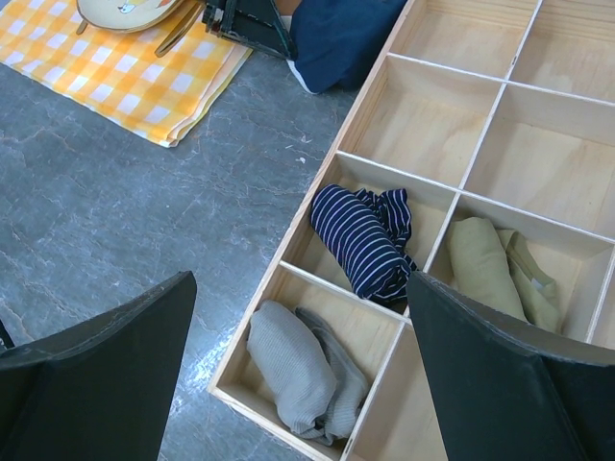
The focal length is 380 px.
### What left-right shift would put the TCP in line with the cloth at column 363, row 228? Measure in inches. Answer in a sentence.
Seen from the wrist camera, the cloth at column 363, row 228 is offset from the fingertips by 1.8 inches right.

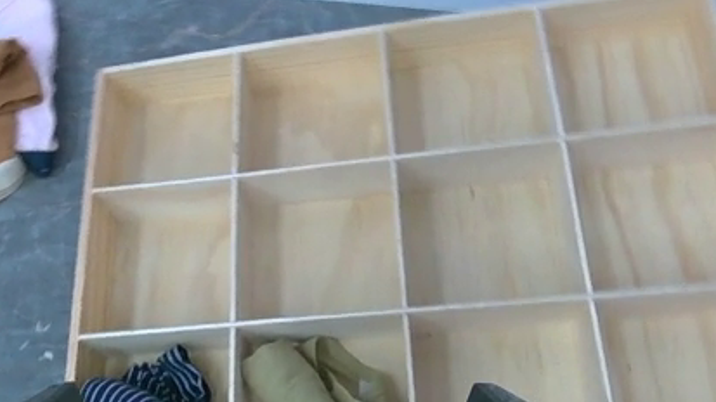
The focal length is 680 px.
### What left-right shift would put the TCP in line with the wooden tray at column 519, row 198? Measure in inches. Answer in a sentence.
Seen from the wrist camera, the wooden tray at column 519, row 198 is offset from the fingertips by 6.7 inches right.

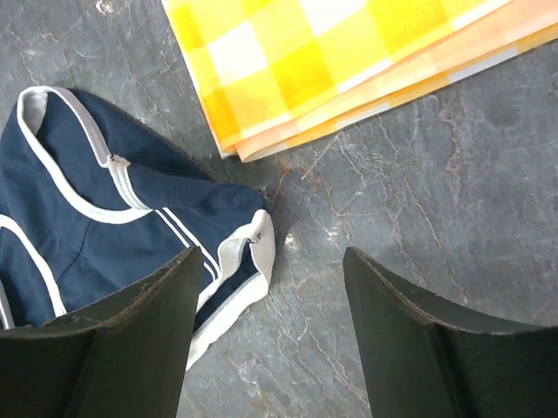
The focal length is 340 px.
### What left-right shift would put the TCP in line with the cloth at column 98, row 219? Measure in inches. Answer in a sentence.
Seen from the wrist camera, the cloth at column 98, row 219 is offset from the fingertips by 4.8 inches left.

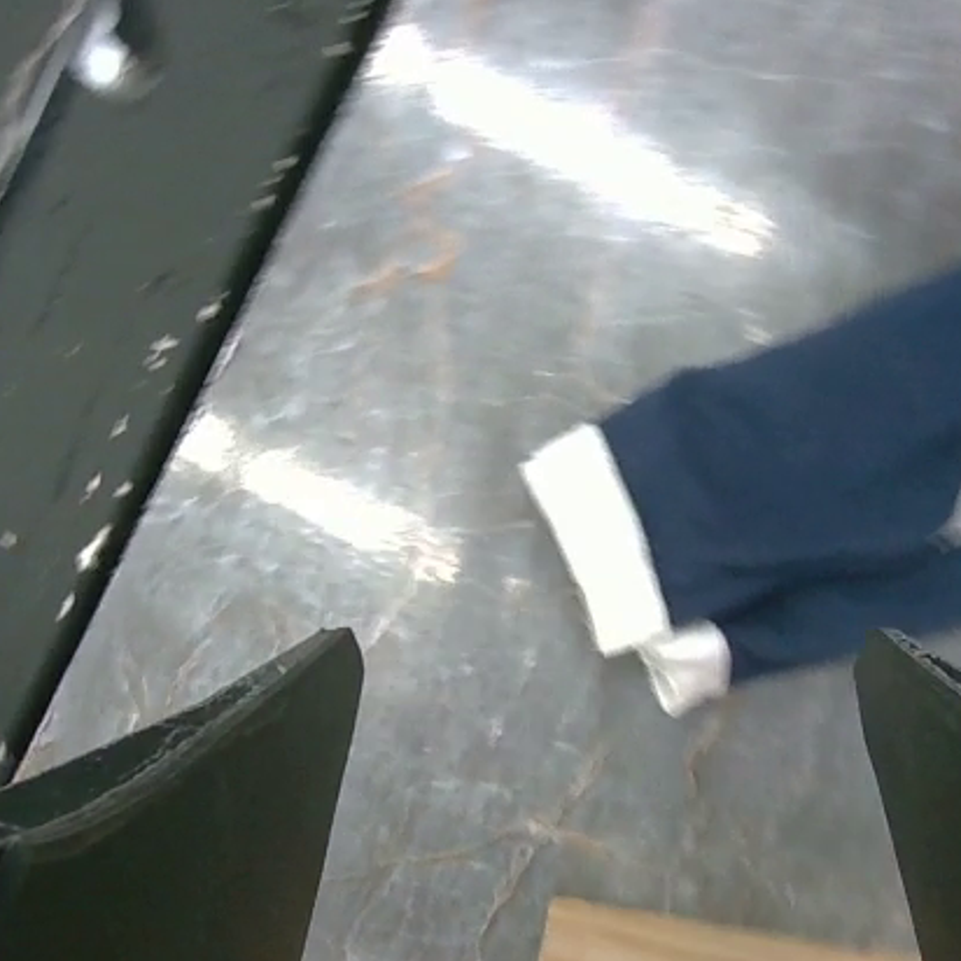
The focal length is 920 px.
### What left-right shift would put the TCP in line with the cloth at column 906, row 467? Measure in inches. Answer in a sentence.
Seen from the wrist camera, the cloth at column 906, row 467 is offset from the fingertips by 3.1 inches right.

